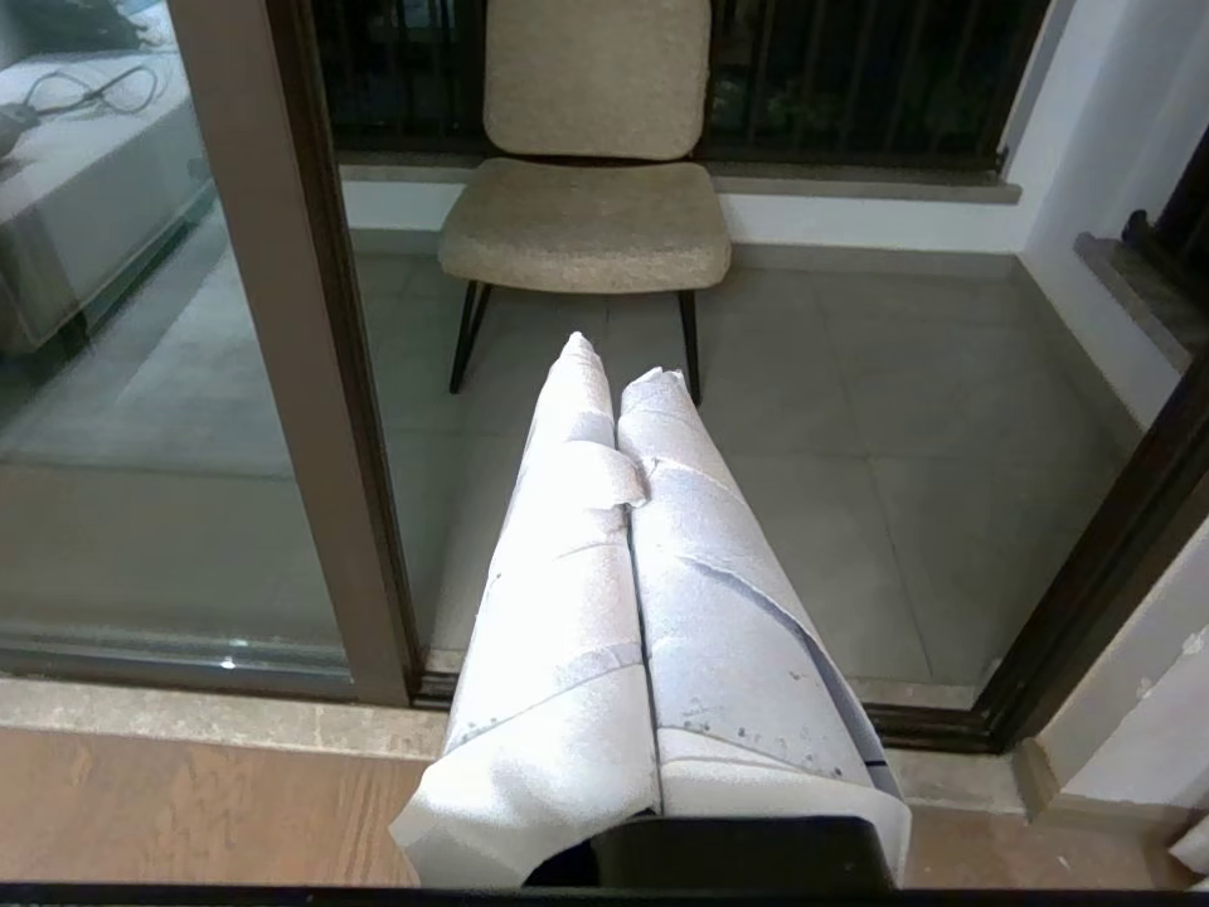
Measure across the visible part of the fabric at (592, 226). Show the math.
Actual size: about 61.7 cm
Endpoints: (445, 223), (726, 229)
Size in pixels = sqrt((726 - 445)^2 + (229 - 223)^2) = 281 px
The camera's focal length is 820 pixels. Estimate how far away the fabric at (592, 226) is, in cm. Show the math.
Distance = focal length * actual size / size in pixels = 820 * 61.7 / 281 = 180.0 cm
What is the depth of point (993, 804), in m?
1.217
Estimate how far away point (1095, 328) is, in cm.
198.9
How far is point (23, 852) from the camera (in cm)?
117.4
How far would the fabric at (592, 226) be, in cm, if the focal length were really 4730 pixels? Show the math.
Distance = focal length * actual size / size in pixels = 4730 * 61.7 / 281 = 1038.6 cm
